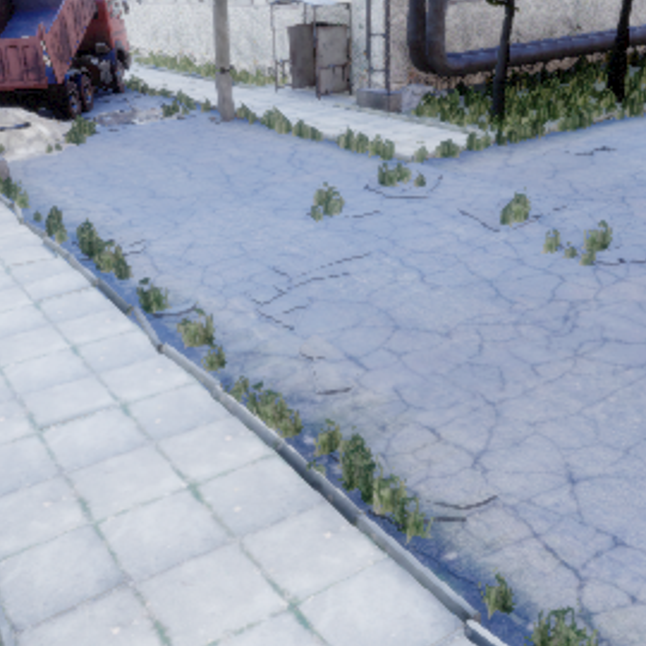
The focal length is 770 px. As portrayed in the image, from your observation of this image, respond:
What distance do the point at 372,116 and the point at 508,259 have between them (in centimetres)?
1340

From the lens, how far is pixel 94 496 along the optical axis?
7.41 metres

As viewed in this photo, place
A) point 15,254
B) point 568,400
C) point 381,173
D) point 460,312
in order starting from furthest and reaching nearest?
point 381,173 → point 15,254 → point 460,312 → point 568,400

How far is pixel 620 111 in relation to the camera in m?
22.3

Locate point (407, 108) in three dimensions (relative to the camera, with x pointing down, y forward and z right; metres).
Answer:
(-6.72, 25.80, 2.71)

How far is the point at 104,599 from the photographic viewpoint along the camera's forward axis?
609 centimetres

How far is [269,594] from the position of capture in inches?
239

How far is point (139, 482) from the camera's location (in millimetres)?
7602

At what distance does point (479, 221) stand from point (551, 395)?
629 centimetres

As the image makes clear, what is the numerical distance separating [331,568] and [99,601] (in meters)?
1.96

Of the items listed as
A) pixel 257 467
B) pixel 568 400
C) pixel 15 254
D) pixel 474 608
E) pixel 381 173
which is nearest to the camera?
pixel 474 608

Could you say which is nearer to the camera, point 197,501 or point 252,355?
point 197,501

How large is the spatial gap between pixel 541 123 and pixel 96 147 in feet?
41.9

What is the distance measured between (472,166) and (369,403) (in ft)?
36.6

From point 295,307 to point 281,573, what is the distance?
5614mm

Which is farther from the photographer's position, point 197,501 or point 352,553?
point 197,501

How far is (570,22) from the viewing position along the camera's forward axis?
3128 centimetres

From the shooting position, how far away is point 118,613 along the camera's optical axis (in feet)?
19.5

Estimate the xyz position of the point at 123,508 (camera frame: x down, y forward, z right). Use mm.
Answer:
(1824, 7215, -1943)

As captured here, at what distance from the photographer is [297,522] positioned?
690 cm

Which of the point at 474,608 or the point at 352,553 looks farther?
the point at 352,553

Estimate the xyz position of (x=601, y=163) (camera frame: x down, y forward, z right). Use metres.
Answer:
(-3.49, 18.16, 6.31)

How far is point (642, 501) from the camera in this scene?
699 centimetres
